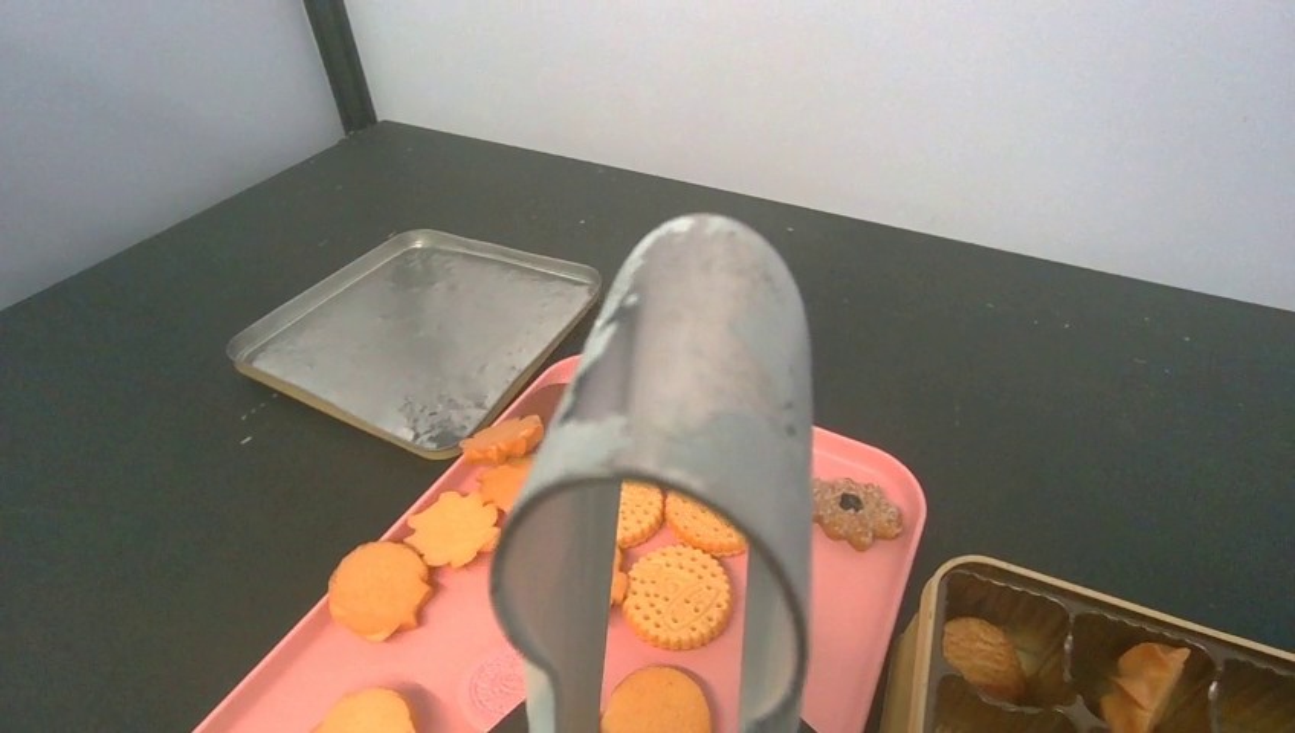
Query: The spot occupied by the orange cookie near (379,587) is where the pink tray near (451,663) needs to end up; what move in the camera's left/right, up/down and forward/back directions gets it there? (in mm)
Result: 33 mm to the left, 28 mm up and 9 mm forward
Query: Is the orange cookie too wide to go between the gripper's fingers at their full opening of 20 mm? Answer yes or no.
Result: yes
